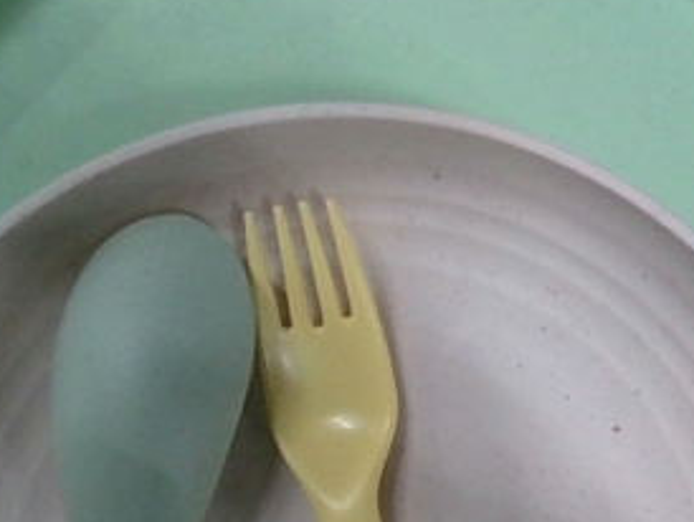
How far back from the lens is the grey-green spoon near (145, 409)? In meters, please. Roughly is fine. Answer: about 0.18 meters
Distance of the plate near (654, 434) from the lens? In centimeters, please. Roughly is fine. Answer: about 19 centimeters
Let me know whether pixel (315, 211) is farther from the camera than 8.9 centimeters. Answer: yes
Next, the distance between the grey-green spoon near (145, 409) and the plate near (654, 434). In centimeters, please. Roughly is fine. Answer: about 10 centimeters
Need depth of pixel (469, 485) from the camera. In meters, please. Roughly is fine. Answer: about 0.20 meters
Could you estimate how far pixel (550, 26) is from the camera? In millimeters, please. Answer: about 206 millimeters
